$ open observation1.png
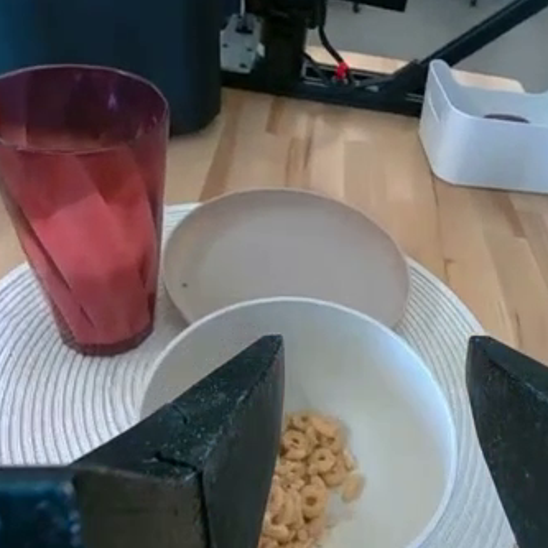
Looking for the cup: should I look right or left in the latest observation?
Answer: Left
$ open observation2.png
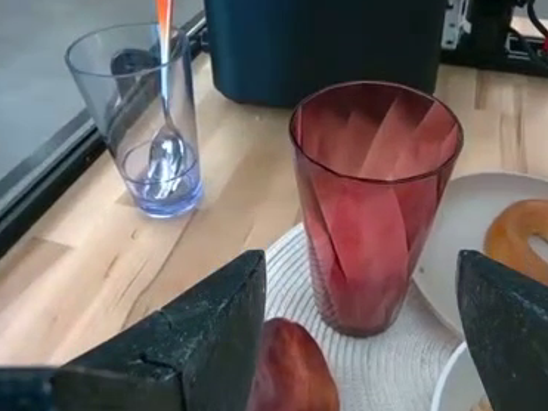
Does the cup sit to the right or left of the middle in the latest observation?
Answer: Right
